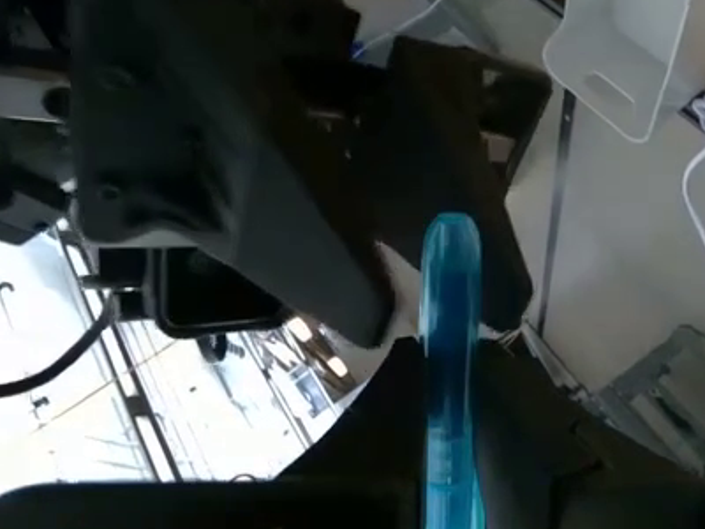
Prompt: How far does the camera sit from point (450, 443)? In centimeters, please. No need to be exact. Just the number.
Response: 10

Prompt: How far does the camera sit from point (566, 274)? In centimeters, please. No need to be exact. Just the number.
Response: 357

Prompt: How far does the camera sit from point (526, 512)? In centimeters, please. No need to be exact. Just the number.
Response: 7

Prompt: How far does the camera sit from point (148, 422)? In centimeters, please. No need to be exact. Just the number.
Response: 340

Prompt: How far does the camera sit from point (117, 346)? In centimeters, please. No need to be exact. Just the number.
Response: 350

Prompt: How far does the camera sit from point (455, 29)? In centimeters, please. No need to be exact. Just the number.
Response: 288

